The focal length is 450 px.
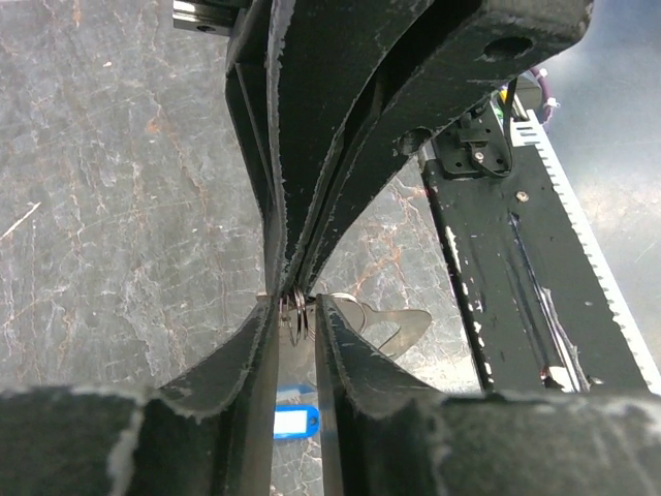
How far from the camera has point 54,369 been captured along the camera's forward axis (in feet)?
1.087

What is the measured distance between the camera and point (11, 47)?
51.8 cm

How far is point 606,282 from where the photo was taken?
385 millimetres

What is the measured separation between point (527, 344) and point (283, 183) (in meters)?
0.309

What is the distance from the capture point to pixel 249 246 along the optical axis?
1.285 feet

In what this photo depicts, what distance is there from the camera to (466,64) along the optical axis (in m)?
0.082

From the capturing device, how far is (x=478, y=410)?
0.033 metres

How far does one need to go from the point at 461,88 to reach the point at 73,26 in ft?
2.045

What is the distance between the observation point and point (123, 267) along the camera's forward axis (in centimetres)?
37.7

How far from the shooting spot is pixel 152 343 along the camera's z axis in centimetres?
34.5

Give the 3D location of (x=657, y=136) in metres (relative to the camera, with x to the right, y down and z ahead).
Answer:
(0.328, -0.112, 0.469)

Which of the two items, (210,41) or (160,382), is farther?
(210,41)

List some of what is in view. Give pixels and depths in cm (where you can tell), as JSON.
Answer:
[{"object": "blue tag", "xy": [295, 422], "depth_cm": 31.3}, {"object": "metal keyring", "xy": [300, 317]}, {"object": "silvery key blade", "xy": [388, 328]}]

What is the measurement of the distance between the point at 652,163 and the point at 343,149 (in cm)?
46.5

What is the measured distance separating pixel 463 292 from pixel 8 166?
0.452 m

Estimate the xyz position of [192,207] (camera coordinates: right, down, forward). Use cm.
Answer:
(-12.9, -3.8, 41.1)

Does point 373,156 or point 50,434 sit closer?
point 50,434
